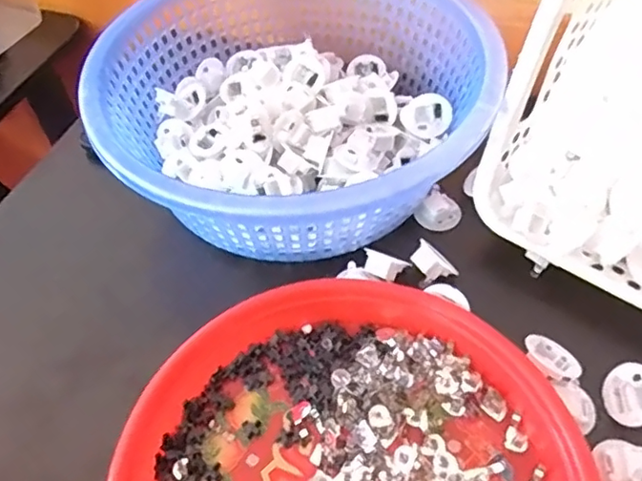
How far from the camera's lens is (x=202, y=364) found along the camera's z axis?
0.354 metres

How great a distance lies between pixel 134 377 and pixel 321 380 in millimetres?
121

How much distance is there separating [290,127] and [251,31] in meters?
0.133

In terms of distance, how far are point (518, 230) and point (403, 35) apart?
0.193 meters

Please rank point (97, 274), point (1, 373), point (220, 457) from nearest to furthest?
point (220, 457), point (1, 373), point (97, 274)

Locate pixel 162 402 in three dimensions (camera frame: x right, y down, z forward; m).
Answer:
(-0.091, 0.093, 0.336)

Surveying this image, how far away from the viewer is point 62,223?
0.445m

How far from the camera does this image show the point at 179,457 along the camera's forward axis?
1.088 feet

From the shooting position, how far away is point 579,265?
38.4 centimetres

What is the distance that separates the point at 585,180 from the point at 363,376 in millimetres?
186

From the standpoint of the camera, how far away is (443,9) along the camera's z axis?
43.8 centimetres

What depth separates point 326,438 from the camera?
335 millimetres

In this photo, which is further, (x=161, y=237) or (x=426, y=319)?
(x=161, y=237)

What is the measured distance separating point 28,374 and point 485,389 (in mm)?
282

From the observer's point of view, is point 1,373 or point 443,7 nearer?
point 1,373

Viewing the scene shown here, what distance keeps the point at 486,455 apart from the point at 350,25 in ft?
1.175

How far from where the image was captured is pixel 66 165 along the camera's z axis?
48.3 centimetres

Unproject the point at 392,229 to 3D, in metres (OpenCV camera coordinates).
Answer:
(0.049, -0.008, 0.410)

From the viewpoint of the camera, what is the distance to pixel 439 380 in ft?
1.156

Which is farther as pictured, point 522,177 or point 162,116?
point 162,116

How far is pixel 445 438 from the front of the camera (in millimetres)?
335

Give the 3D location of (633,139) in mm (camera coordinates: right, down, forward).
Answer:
(194, -63, 375)

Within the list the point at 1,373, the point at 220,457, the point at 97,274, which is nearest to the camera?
the point at 220,457
